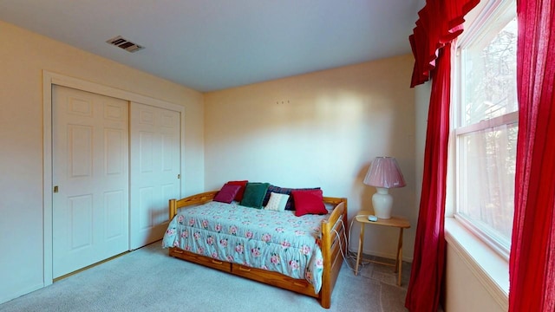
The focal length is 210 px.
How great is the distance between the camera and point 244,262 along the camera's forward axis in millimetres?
2176

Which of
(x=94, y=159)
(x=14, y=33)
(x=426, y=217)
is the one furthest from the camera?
(x=94, y=159)

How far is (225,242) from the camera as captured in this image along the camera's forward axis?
229 cm

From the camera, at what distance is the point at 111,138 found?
2703mm

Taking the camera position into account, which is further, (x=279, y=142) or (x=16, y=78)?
(x=279, y=142)

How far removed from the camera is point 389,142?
262 cm

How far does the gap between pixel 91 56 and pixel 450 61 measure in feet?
11.5

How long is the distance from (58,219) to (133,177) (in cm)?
84

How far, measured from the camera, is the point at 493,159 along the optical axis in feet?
3.57

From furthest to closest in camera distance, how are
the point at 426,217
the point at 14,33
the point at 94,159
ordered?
the point at 94,159 > the point at 14,33 > the point at 426,217

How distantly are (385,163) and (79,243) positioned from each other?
3.54 m

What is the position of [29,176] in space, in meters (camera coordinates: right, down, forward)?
(-2.39, 0.20, 2.04)

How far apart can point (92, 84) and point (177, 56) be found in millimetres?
1024

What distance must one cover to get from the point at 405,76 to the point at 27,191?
4.18 meters

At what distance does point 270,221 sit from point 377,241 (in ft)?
4.70

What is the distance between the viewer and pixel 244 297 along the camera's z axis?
196cm

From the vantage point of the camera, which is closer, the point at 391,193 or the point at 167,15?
the point at 167,15

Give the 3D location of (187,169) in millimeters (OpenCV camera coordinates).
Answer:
(-1561, 234, 3684)

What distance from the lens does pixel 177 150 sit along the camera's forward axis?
3523mm

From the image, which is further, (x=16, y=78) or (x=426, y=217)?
(x=16, y=78)

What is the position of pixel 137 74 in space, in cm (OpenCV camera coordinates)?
(-194, -112, 293)

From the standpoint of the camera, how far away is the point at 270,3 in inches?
64.6

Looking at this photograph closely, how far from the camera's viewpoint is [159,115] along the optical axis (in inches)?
128
